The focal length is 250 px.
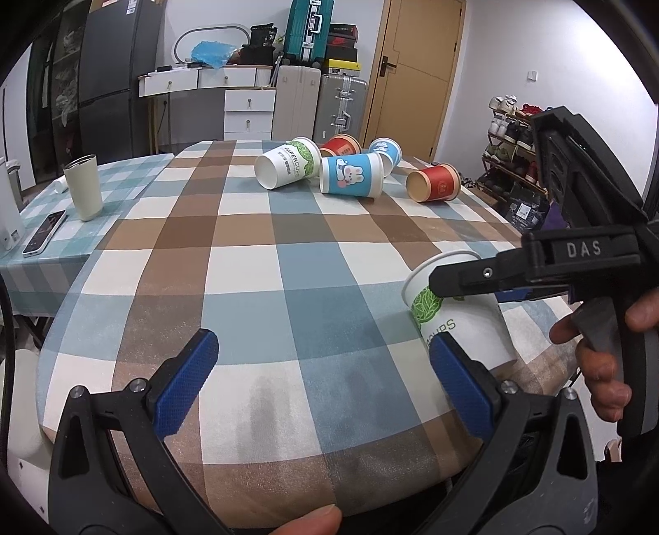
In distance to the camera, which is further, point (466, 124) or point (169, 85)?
point (466, 124)

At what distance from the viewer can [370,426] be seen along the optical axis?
0.412 feet

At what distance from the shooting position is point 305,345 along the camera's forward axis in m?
0.168

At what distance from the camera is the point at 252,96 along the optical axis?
142.6cm

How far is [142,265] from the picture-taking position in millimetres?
197

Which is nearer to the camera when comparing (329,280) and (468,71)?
(329,280)

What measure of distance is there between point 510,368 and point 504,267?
0.132 metres

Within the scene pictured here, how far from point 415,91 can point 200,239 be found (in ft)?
8.906

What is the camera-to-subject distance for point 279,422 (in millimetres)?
122

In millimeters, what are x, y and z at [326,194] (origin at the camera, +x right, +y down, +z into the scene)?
(5, -98, 375)

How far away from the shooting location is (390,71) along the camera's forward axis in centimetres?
189.8

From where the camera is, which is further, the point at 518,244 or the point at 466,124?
the point at 466,124

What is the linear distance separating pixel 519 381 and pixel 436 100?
9.562 ft

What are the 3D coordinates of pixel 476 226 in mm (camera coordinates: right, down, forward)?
(268, -57, 384)

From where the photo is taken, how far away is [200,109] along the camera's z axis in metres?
1.665

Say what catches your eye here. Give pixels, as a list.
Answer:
- beige tumbler (84, 187)
- phone (43, 233)

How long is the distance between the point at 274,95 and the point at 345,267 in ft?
5.580

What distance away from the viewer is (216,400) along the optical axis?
0.409 ft
